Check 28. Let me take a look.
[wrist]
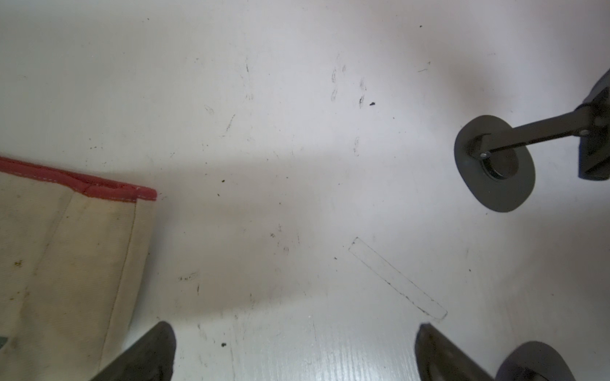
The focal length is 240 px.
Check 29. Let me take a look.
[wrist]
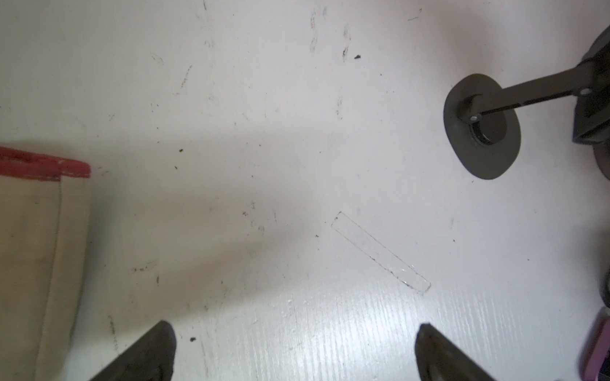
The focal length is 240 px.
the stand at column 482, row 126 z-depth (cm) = 21.0
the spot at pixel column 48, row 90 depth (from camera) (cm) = 12.3
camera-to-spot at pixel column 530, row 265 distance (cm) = 22.2
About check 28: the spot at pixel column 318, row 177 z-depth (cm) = 18.7
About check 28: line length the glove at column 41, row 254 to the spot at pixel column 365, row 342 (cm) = 20.2
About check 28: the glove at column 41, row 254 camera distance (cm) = 12.6
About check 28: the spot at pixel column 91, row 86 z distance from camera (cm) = 16.3
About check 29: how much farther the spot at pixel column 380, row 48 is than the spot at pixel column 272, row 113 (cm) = 3.4
